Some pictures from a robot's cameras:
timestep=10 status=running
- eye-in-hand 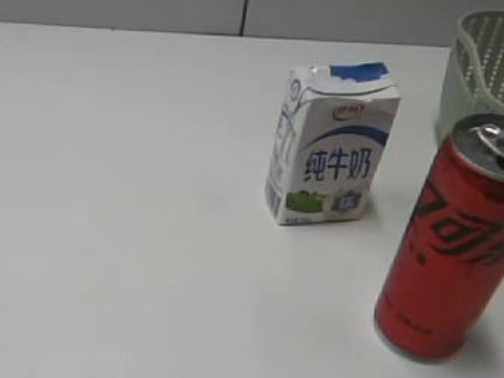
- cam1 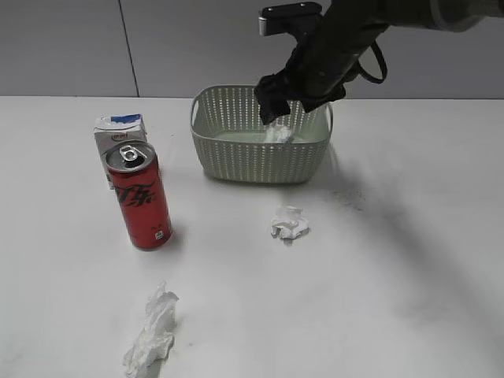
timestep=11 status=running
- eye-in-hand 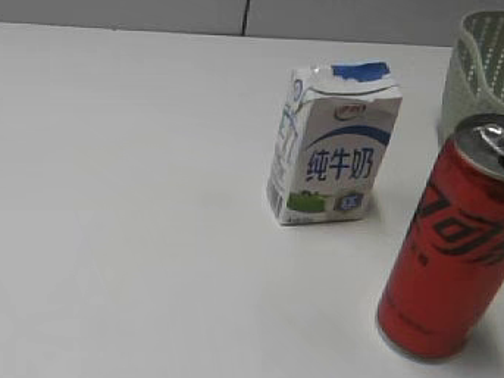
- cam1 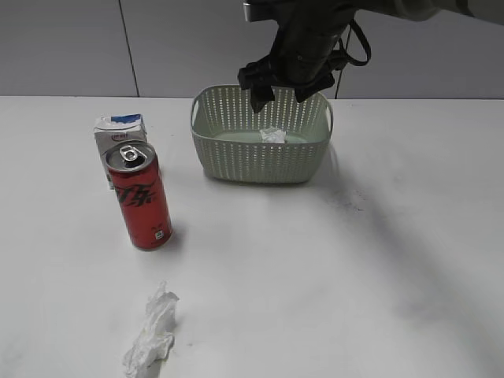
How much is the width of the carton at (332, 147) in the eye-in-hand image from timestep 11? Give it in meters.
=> 0.068 metres.
